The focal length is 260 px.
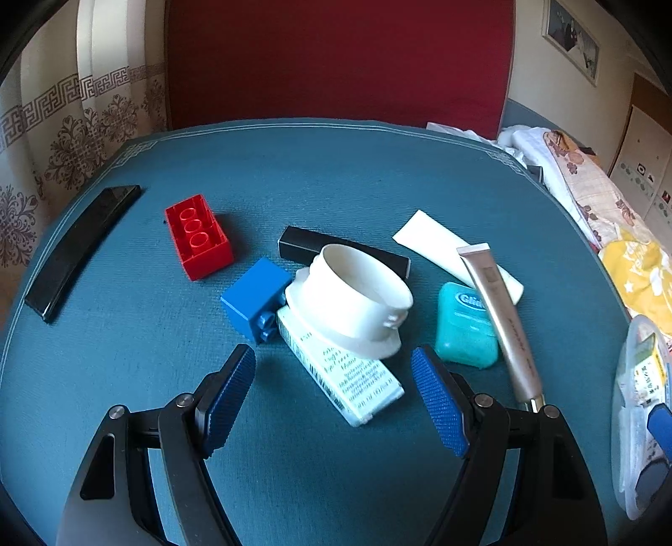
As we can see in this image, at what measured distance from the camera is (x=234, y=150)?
10.72 inches

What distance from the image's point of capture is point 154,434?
0.06 metres

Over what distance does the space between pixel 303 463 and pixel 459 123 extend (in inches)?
59.03

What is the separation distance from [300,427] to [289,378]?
25mm

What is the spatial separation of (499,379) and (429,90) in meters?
1.29

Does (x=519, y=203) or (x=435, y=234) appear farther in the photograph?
(x=519, y=203)

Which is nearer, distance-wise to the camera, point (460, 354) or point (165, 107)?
point (460, 354)

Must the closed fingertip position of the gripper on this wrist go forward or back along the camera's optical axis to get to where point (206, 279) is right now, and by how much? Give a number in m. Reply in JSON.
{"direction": "forward", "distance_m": 0.022}

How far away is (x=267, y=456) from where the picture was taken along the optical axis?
0.10m

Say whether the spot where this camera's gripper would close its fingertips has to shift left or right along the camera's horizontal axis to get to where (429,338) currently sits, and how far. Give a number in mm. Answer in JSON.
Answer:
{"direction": "right", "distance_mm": 58}

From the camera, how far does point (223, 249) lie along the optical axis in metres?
0.14

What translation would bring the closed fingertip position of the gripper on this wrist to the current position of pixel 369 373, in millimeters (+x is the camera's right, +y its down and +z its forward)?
(17, 4, -26)

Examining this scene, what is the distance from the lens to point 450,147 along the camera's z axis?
0.35 metres

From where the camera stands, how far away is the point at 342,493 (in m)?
0.09

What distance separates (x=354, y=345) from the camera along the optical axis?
0.350 feet

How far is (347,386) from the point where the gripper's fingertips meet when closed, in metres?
0.03

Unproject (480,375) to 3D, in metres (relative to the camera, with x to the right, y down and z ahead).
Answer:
(0.088, 0.055, 0.126)

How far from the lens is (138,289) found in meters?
0.14

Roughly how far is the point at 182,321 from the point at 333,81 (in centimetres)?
108.9

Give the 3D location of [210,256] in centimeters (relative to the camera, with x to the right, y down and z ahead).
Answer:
(-7.2, -1.5, 14.2)

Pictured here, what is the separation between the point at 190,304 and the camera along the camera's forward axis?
14.0 cm

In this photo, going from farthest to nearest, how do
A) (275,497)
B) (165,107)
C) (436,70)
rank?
(436,70) → (165,107) → (275,497)

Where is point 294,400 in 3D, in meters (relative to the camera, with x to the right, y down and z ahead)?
(-0.017, 0.057, 0.114)

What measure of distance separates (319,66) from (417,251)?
1.02 meters

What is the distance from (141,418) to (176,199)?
206 mm

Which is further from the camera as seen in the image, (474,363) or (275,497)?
(474,363)

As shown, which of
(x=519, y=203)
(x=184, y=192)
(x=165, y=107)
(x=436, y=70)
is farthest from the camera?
(x=436, y=70)
